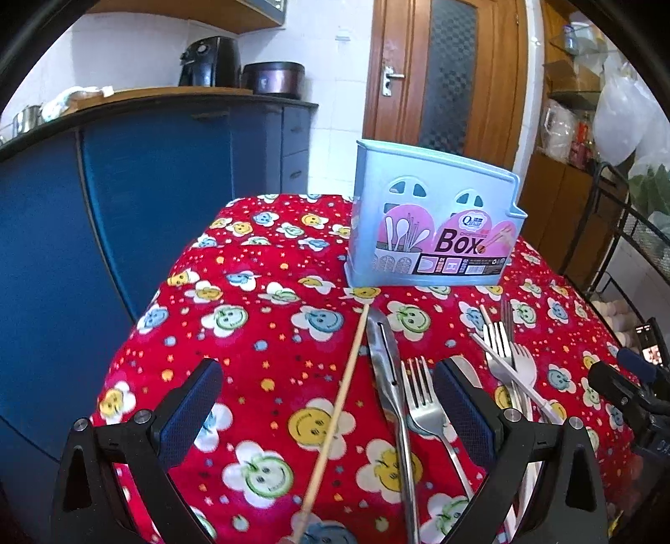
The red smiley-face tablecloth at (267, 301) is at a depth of 0.221 metres.
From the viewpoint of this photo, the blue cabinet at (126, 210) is 0.368 metres away.
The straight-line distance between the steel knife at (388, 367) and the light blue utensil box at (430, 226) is 0.125 metres.
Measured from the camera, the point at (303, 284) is 0.251 metres away.
